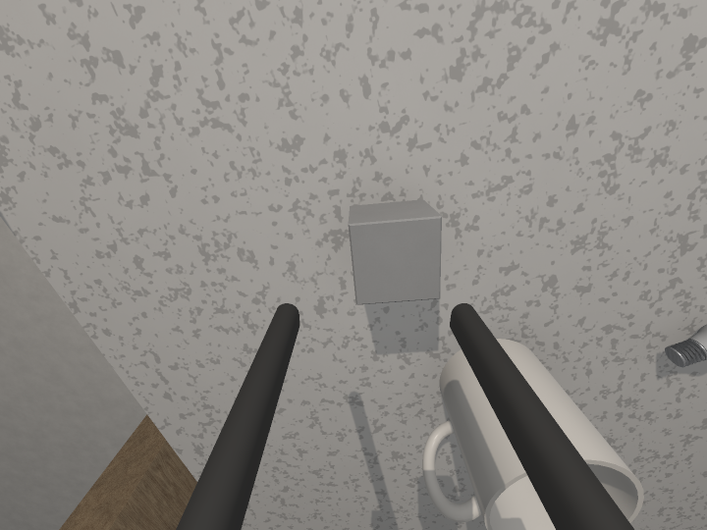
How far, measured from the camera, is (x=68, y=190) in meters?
0.21

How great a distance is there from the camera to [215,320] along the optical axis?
0.24 meters

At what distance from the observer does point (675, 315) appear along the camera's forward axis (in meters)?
0.24

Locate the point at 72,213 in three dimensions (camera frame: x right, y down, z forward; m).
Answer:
(-0.197, -0.036, 0.212)

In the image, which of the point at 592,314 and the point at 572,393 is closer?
the point at 592,314

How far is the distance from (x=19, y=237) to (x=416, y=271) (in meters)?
0.28

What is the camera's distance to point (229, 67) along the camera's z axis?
0.18 metres

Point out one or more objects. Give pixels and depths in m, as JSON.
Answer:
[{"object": "block", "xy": [395, 251], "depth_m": 0.168}, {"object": "mug", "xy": [500, 457], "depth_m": 0.173}]

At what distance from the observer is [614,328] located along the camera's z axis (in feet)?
0.80

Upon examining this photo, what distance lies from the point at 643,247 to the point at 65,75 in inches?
15.55

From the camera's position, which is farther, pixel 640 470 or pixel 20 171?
pixel 640 470

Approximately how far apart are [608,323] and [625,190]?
0.349 feet

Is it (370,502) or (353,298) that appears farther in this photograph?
(370,502)

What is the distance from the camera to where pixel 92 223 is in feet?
0.70

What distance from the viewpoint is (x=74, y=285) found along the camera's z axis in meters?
0.23

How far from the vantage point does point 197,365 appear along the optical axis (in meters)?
0.26

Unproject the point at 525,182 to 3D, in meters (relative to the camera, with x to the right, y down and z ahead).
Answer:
(0.114, -0.055, 0.201)

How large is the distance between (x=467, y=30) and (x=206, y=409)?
0.35 metres
